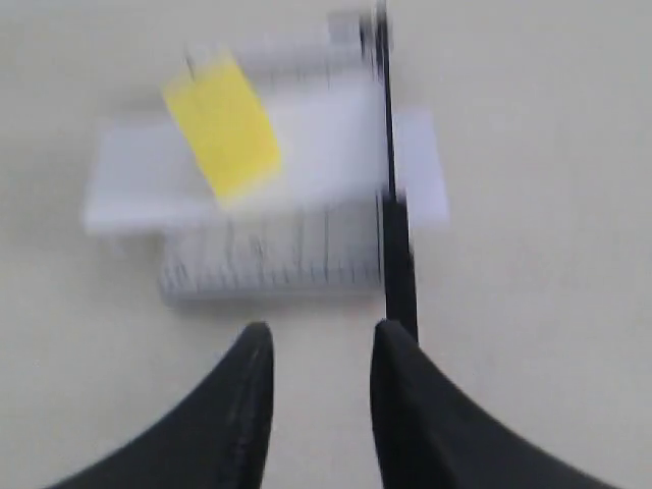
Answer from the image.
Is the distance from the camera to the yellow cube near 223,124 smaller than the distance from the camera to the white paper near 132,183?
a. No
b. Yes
b
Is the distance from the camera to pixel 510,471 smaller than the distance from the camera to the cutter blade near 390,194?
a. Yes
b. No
a
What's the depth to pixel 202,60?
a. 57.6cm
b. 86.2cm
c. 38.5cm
a
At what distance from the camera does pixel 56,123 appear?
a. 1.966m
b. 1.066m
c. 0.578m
c
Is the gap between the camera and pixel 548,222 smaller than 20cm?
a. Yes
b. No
b
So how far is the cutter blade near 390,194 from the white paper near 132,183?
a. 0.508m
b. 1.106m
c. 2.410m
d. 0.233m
d
